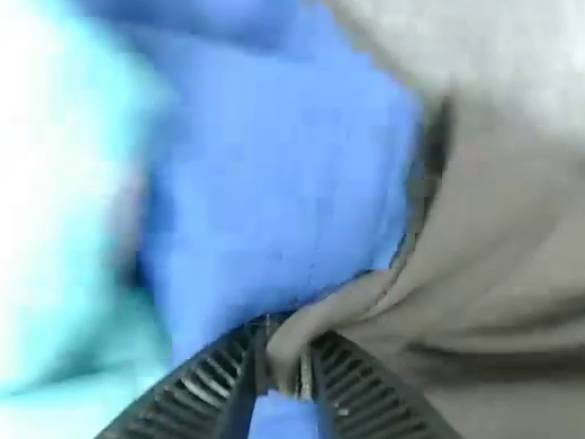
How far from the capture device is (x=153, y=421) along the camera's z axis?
8.9 cm

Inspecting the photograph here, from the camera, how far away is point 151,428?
0.288 feet

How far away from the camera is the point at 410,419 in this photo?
0.284ft

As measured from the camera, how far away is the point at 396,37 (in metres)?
0.16

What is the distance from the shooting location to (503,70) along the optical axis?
0.16m

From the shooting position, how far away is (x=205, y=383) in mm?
101

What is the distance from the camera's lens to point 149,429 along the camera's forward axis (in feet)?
0.29
